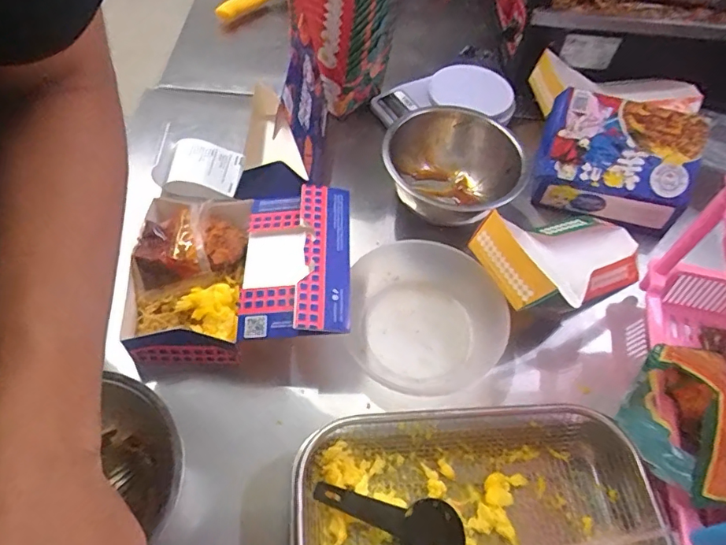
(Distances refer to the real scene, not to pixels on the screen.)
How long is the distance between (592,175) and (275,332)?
424mm

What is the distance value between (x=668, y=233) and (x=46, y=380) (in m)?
0.668

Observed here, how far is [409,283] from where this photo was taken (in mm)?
578

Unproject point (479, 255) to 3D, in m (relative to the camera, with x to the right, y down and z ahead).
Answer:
(0.124, -0.018, 0.538)

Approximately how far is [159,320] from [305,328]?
0.153m

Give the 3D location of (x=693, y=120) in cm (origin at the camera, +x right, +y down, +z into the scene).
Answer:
(39.4, -18.2, 60.0)

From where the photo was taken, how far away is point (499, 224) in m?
0.522

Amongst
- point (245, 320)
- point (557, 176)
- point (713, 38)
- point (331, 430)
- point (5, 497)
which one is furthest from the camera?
point (713, 38)

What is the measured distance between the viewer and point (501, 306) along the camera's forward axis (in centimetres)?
52.3

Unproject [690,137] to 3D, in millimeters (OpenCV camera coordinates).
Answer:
(394, -162, 605)

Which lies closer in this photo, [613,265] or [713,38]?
[613,265]

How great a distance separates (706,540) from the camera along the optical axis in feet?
1.297

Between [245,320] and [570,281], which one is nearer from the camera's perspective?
[245,320]

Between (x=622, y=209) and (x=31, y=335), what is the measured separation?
633 mm

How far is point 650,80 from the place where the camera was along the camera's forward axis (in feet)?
2.501

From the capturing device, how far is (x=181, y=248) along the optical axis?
506mm

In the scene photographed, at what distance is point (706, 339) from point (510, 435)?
0.283 meters

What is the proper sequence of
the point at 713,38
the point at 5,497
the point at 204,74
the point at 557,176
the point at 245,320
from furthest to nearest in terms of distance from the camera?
the point at 204,74 → the point at 713,38 → the point at 557,176 → the point at 245,320 → the point at 5,497

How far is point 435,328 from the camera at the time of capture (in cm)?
56.0

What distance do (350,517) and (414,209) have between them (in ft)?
1.161

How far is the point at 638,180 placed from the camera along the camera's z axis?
0.609m

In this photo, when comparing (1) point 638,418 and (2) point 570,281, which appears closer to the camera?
(1) point 638,418

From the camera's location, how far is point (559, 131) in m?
0.620
